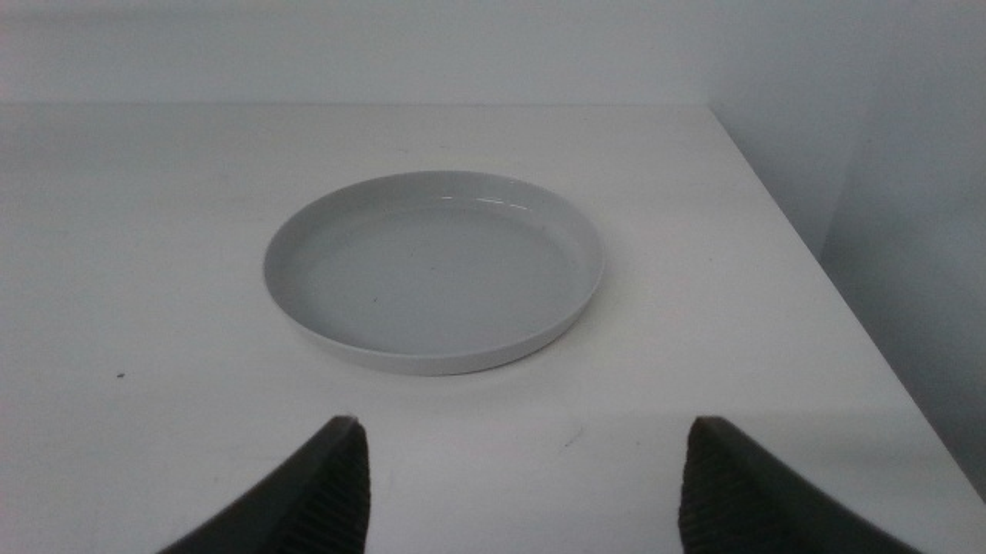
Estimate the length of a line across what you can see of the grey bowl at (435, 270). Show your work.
Real span ≈ 18.4 cm
Opposite edges: (264, 273), (604, 273)
Span in pixels = 604 − 264 = 340 px
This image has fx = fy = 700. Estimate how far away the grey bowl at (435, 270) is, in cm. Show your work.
Depth = focal length × real span / span in pixels = 700 × 18.4 / 340 = 37.9 cm
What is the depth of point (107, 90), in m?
0.618
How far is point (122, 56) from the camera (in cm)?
60.1
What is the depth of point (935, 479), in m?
0.289
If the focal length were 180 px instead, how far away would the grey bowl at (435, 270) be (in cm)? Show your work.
Depth = focal length × real span / span in pixels = 180 × 18.4 / 340 = 9.7 cm
